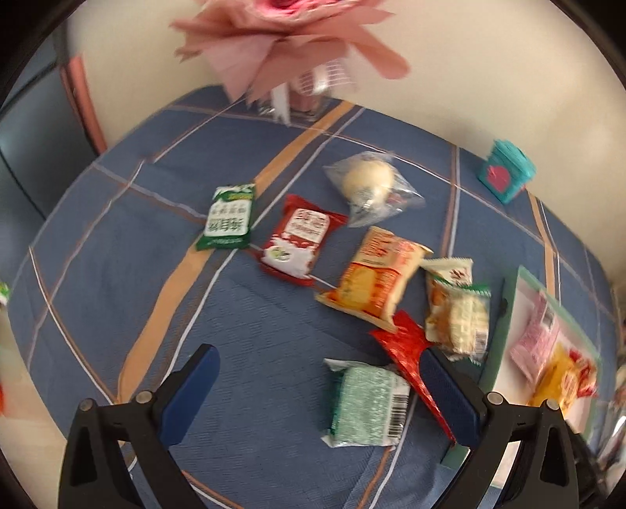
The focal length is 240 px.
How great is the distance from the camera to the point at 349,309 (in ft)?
0.594

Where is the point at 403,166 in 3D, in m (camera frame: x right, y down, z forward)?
(0.123, -0.155, 0.302)

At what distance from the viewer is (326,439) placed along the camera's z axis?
0.141 m

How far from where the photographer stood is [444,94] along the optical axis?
0.304 meters

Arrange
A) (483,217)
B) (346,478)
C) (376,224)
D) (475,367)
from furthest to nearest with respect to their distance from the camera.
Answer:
(483,217) > (376,224) > (475,367) > (346,478)

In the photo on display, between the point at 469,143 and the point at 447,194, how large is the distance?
0.208 metres

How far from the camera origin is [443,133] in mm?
370

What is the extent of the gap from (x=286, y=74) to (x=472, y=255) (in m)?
0.307

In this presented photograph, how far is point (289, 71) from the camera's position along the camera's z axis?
20.4 cm

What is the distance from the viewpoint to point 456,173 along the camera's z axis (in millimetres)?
315

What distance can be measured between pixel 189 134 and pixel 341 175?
0.954ft

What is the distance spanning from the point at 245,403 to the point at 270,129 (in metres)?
0.368

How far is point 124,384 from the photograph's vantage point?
15.0 cm

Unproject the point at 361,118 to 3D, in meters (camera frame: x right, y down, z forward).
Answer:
(0.081, -0.288, 0.368)

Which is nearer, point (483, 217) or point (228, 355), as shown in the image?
point (228, 355)

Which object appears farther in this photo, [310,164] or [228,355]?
[310,164]

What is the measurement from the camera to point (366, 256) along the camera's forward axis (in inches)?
8.06
